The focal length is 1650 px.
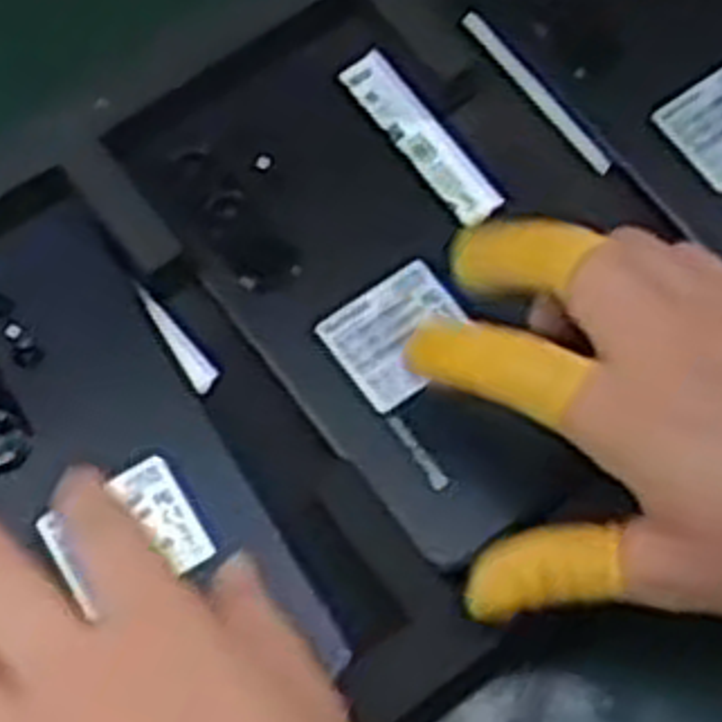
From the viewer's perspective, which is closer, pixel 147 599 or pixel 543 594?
pixel 147 599

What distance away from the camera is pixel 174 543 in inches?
19.17

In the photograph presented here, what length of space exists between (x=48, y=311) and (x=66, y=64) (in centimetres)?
11.6

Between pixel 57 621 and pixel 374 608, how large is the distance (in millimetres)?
108

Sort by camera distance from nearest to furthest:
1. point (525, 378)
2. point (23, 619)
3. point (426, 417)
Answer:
point (23, 619) → point (525, 378) → point (426, 417)

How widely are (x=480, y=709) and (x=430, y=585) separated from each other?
0.151ft

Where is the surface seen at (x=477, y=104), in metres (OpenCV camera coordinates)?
(0.039, -0.085, 0.544)

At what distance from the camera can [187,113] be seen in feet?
1.756

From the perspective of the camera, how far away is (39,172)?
52.5 cm

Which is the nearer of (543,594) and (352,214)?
(543,594)

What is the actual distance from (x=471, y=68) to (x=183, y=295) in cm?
12.3

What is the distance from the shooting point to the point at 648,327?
429 mm

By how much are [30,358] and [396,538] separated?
126 mm

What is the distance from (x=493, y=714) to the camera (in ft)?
1.600

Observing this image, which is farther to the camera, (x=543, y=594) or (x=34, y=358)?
(x=34, y=358)

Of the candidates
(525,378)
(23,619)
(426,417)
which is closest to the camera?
(23,619)

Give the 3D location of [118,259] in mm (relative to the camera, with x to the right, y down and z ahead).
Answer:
(-76, -32, 521)

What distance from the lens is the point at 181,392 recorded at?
509mm

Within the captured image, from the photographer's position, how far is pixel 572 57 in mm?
545

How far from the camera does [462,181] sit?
0.538 m

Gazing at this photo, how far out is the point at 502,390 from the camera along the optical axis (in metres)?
0.433

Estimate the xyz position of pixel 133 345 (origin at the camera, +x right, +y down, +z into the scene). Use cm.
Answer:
(-7.0, -0.5, 51.4)
